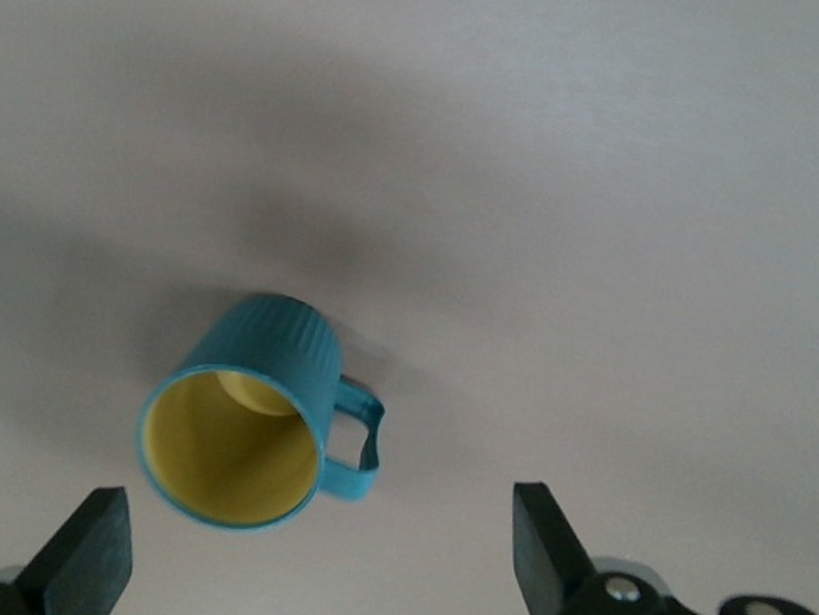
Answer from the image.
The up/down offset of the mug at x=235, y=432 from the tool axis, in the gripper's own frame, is 2.1 in down.
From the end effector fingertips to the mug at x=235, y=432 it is 7.8 in.
